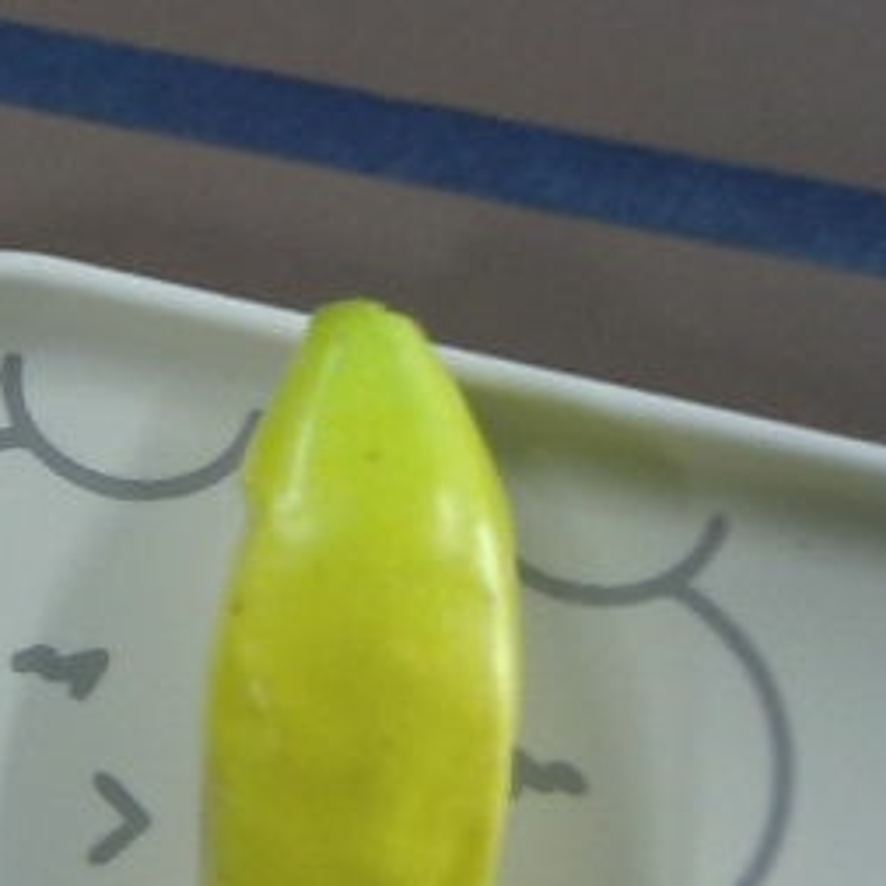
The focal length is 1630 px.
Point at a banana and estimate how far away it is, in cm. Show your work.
Position in the image: (365, 649)
Endpoints: (216, 666), (517, 676)
Size in the image = sqrt((517 - 216)**2 + (676 - 666)**2) = 301 px
Actual size ~ 2.9 cm
Depth = focal length * actual size / size in the image = 1630 * 2.9 / 301 = 15.7 cm
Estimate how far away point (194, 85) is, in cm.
19.6
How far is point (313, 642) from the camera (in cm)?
15.6
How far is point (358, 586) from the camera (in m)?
0.157
